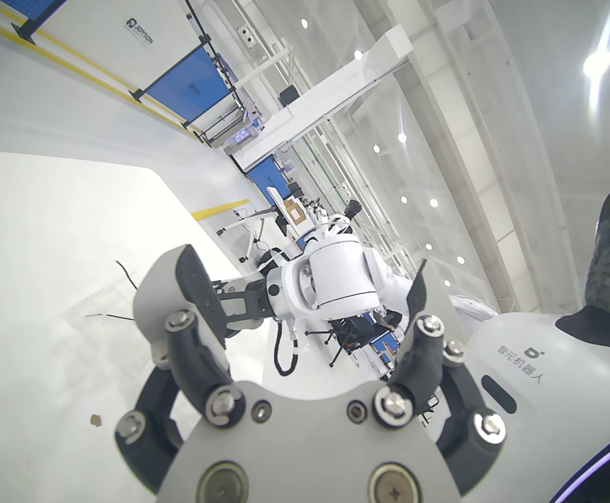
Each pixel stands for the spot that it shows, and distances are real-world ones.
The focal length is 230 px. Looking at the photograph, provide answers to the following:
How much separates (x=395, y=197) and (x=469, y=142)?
2461mm

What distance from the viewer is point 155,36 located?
201.8 centimetres

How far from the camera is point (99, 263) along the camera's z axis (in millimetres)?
332

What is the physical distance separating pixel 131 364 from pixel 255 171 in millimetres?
5668

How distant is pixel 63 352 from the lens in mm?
229

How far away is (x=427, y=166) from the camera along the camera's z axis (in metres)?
4.572

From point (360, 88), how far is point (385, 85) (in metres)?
0.528

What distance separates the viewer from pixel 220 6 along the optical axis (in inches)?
152.37

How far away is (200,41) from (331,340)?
426.4cm

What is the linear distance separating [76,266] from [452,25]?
4309 millimetres

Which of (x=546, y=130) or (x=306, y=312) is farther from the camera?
(x=546, y=130)

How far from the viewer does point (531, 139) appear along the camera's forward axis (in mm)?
2729

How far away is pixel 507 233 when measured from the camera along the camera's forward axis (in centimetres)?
406.8

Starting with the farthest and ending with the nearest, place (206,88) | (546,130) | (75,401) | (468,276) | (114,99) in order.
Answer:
(468,276)
(206,88)
(546,130)
(114,99)
(75,401)

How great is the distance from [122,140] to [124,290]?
7.300 feet

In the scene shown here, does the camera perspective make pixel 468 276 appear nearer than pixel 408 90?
No

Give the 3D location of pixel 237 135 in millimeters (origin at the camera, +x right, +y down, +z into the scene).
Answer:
(-1542, -2466, 4758)

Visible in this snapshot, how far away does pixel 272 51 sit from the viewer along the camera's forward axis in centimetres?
443.0

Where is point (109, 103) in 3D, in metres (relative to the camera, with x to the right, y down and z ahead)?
(-1.871, -1.378, 1.974)

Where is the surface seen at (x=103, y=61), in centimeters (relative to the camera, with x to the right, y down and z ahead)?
(-194.3, -177.7, 192.0)

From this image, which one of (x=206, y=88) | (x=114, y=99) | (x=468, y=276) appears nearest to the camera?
(x=114, y=99)

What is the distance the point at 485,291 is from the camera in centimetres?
519.6

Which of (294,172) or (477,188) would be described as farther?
(294,172)
